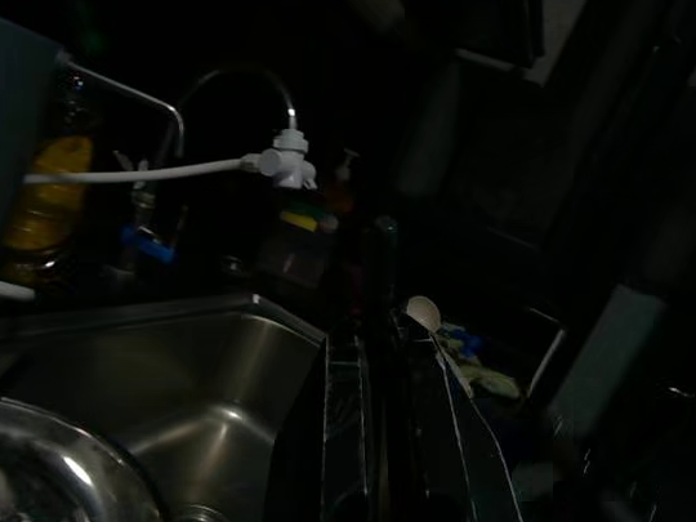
depth from camera for the surface at [0, 435]
Answer: ~22.2 centimeters
depth from camera for the surface at [460, 469]
Answer: ~6.4 centimeters
depth from camera for the white tap fitting located at [281, 164]
Answer: ~52.6 centimeters
depth from camera for the surface at [3, 143]
Answer: ~38.4 centimeters
depth from camera for the surface at [317, 222]
Answer: ~94.3 centimeters
